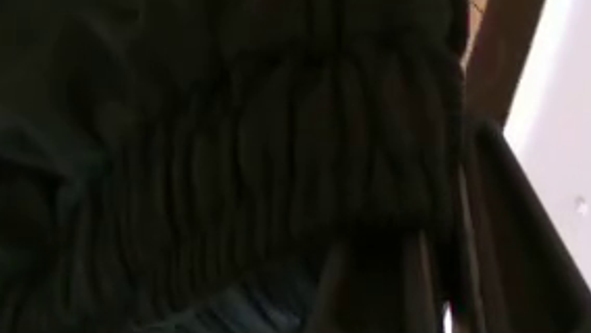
the depth at the spot at pixel [548, 9], in millimetres?
Answer:
707 millimeters.
The spot at pixel [573, 119] closer than 800 millimeters to the lens? Reply YES or NO.
Answer:
YES.
What's the z-distance of the spot at pixel [535, 32] from the camera, in millimetres?
Answer:
713 millimeters.
Give the depth of the spot at pixel [540, 48] relative to the camera. (in millimetres)
Answer:
705 millimeters.
